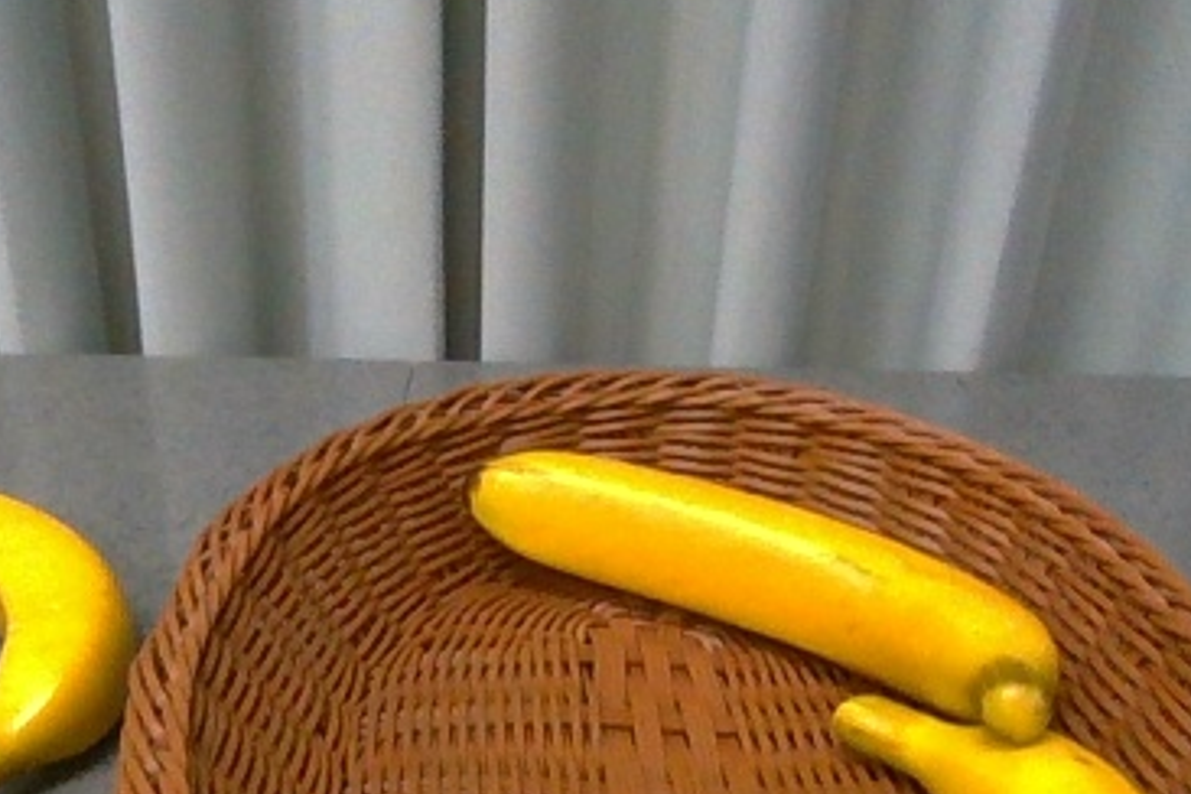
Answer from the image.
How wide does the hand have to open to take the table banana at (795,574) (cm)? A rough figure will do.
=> 4
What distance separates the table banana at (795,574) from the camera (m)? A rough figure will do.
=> 0.38
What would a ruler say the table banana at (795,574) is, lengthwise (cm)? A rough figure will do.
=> 18
